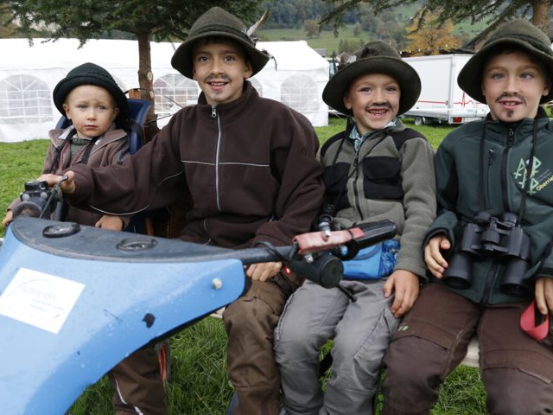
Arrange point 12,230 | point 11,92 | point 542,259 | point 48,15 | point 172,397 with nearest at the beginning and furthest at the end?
1. point 12,230
2. point 542,259
3. point 172,397
4. point 48,15
5. point 11,92

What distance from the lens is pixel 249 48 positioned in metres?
2.65

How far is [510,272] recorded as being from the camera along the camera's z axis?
6.64 feet

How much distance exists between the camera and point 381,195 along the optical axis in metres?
2.53

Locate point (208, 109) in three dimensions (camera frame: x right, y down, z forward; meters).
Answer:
(-0.36, -0.52, 2.74)

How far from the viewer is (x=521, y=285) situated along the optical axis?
200cm

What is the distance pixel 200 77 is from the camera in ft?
8.94

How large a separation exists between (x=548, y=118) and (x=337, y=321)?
1292 millimetres

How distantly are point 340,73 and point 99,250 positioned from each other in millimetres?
1763

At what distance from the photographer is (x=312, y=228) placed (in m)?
2.68

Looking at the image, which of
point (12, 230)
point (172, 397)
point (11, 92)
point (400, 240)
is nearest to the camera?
point (12, 230)

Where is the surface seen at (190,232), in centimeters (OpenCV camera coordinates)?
(-47, 13, 285)

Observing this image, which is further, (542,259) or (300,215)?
(300,215)

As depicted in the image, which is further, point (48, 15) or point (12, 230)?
point (48, 15)

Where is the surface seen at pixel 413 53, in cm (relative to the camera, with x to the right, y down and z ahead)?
(933, -1051, 3563)

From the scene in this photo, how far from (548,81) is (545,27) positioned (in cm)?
202

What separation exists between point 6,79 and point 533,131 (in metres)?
15.4

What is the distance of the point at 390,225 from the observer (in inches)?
59.8

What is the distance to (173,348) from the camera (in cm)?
338

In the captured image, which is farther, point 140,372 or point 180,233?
point 180,233

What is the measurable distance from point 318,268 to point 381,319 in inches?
34.6

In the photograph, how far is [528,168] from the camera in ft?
7.39

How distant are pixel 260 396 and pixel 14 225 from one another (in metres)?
1.15
